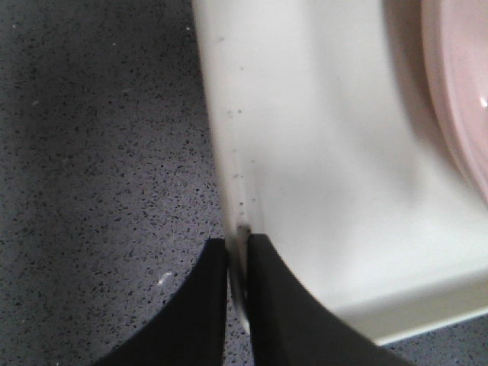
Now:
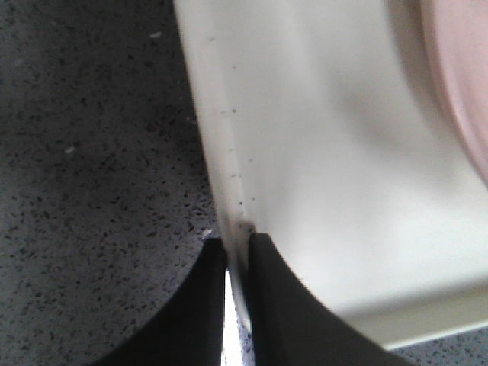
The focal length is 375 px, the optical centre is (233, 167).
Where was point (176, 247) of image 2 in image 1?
[134, 230]
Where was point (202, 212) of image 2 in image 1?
[154, 205]
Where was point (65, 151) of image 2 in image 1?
[61, 161]
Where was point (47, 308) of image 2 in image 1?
[37, 275]
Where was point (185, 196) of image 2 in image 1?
[142, 194]
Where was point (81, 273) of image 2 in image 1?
[65, 248]
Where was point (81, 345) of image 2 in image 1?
[60, 304]
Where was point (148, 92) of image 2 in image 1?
[120, 125]
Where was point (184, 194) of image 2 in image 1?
[142, 193]
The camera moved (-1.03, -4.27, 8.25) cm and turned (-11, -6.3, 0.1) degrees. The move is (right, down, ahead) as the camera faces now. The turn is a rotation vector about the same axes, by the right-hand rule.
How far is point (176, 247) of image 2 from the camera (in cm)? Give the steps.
In image 1: (134, 230)
Lens distortion: small
Without the rotation = (134, 230) rotated by (11, 6.3, -0.1) degrees = (178, 157)
Disparity in y = 157 − 247 = -90 px
Pixels from centre = 157 − 167 = -10 px
Depth = (focal length × move down − pixels from centre × move ahead) / disparity = (375 × (-4.27) − (-10) × 8.25) / (-90) = (-1601.25 − (-82.5)) / (-90) = -1518.75 / (-90) = 16.9 cm
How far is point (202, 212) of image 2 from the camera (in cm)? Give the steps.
In image 1: (154, 205)
Lens distortion: small
Without the rotation = (154, 205) rotated by (11, 6.3, -0.1) degrees = (196, 133)
Disparity in y = 133 − 212 = -79 px
Pixels from centre = 133 − 167 = -34 px
Depth = (focal length × move down − pixels from centre × move ahead) / disparity = (375 × (-4.27) − (-34) × 8.25) / (-79) = (-1601.25 − (-280.5)) / (-79) = -1320.75 / (-79) = 16.7 cm
